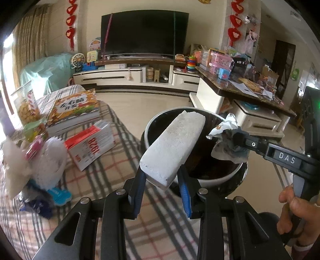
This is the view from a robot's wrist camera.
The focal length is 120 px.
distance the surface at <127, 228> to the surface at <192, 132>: 13.8 cm.
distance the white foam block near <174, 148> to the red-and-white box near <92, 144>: 12.8 cm.
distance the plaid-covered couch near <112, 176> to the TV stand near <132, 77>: 158.6 cm.
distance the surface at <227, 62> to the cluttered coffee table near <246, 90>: 30.9 cm.
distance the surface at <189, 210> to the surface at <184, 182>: 2.4 cm.
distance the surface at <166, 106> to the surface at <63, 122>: 120.3 cm.
